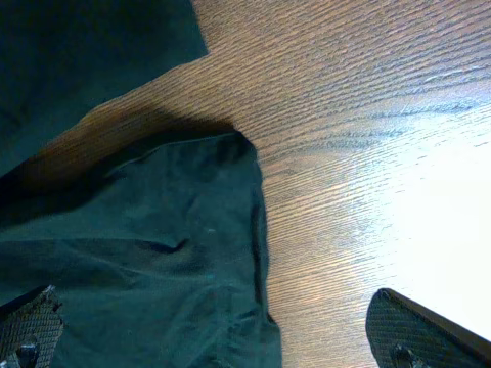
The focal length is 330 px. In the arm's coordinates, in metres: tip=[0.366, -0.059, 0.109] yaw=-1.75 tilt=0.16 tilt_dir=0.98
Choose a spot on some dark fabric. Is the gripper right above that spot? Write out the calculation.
Dark fabric: pixel (6, 65)
Spot straight below the gripper: (241, 176)
Error right in the image ≈ -0.133 m
Error up in the image ≈ 0.062 m
Image right, in the arm's axes = (cos(yaw), sin(yaw)) = (cos(-1.75), sin(-1.75)) = (-0.178, -0.984)
Image up, in the arm's axes = (-sin(yaw), cos(yaw)) = (0.984, -0.178)
Move = error right × image right + error up × image up = -0.133 × (-0.178, -0.984) + 0.062 × (0.984, -0.178) = (0.085, 0.120) m
Target = tip + move = (0.366, -0.059) + (0.085, 0.120) = (0.451, 0.061) m
Length of the move = √(0.085² + 0.120²) = 0.147 m
Lined up (within 0.02 m)? 0.147 ≥ 0.02, so no
